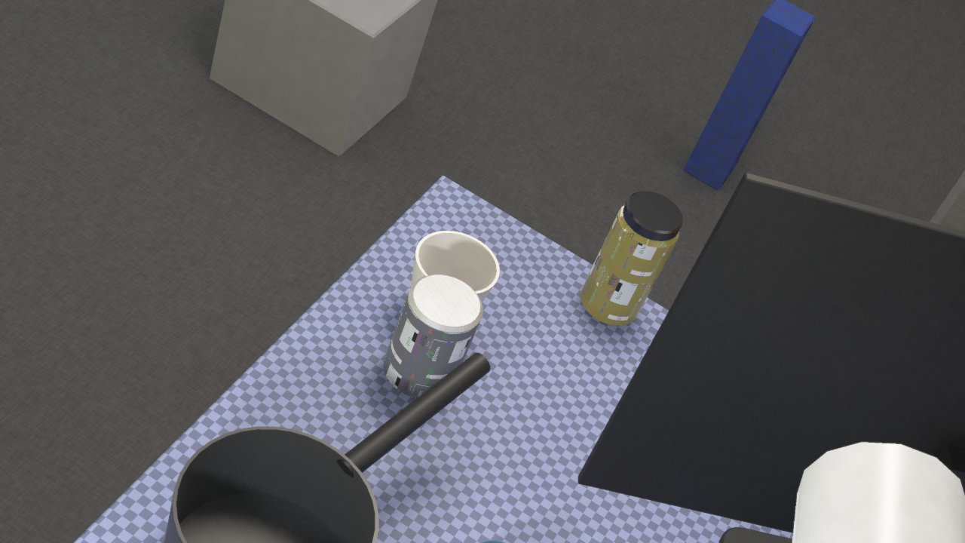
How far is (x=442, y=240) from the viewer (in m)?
1.524

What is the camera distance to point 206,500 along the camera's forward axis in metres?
1.306

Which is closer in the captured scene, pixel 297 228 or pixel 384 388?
pixel 384 388

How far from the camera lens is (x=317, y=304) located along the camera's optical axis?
1.517 meters

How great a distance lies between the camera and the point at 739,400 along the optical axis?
1.199 metres

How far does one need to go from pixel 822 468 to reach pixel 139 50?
84.09 inches

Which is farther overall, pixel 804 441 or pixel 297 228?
pixel 297 228

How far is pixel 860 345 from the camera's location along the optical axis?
1.147m

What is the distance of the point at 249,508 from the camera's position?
1.318 m

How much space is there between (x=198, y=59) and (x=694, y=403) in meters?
1.888

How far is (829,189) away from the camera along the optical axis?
10.390ft

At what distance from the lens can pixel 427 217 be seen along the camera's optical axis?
1655 mm

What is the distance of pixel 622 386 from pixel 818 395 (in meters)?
0.390

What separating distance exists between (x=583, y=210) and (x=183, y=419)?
0.960 meters

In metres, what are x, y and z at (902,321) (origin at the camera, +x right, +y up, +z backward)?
(0.318, -0.038, -1.126)

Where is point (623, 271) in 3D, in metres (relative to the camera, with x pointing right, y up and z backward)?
(0.148, 0.000, -1.557)

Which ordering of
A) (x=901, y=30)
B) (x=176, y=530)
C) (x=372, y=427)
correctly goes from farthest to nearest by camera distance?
(x=901, y=30) → (x=372, y=427) → (x=176, y=530)
